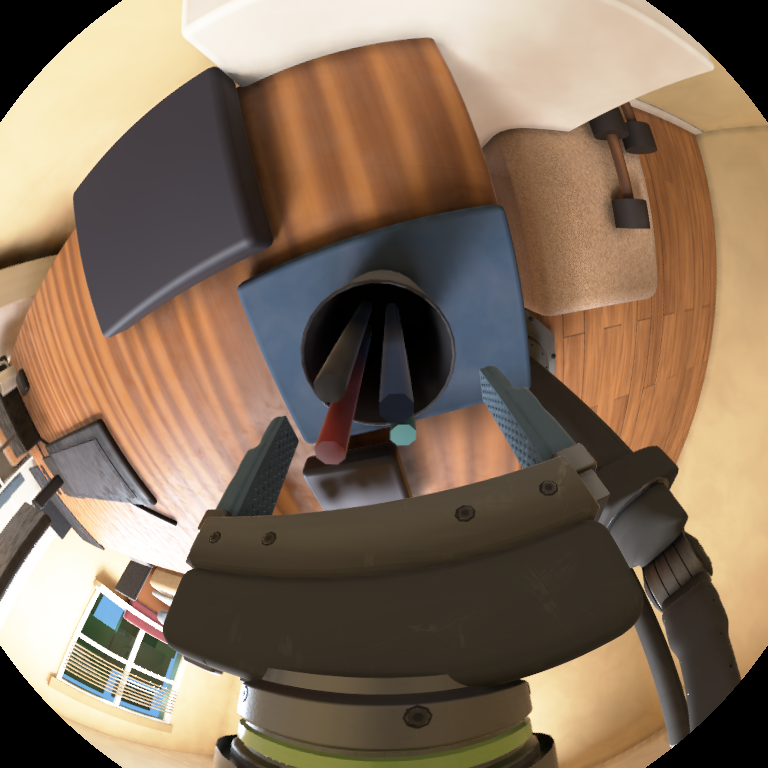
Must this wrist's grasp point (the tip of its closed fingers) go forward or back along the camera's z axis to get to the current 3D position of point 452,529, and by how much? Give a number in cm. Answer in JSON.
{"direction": "back", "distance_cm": 10.0}

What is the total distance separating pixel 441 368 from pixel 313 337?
86 mm

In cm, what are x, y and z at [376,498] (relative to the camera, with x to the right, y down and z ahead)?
(-1.0, 15.4, 35.5)

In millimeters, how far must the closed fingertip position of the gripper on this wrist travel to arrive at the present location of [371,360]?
125

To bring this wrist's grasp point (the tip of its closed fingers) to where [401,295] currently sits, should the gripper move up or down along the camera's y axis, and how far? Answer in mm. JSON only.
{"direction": "up", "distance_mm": 100}

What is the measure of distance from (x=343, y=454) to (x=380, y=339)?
0.649 feet

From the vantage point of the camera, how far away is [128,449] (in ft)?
1.387

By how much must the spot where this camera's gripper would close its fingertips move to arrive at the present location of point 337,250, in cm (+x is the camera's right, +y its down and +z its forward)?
(-4.4, -14.3, 9.4)

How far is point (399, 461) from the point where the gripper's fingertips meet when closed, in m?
0.208

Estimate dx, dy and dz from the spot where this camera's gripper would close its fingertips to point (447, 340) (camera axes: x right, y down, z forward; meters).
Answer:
(0.039, -0.040, 0.011)

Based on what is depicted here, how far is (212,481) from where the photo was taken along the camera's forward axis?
1.432 feet

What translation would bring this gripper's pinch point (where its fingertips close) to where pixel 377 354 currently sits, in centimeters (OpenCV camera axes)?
(-0.6, -4.4, 13.6)

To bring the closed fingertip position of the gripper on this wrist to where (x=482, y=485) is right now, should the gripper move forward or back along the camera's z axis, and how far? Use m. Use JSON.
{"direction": "back", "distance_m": 0.092}

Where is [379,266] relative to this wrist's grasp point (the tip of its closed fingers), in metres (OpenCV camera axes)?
(-0.004, -0.127, 0.100)

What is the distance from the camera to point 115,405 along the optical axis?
37.3 cm

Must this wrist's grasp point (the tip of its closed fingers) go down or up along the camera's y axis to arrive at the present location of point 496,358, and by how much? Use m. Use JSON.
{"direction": "up", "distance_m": 0.042}

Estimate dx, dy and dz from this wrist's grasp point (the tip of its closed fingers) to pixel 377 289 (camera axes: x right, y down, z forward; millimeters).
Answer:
(-6, -105, 108)

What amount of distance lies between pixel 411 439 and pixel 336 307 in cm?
16.3

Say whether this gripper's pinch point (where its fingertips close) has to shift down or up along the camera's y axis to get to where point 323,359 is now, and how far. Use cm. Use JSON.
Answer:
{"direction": "up", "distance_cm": 3.1}

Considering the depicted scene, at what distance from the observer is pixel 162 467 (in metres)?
0.434
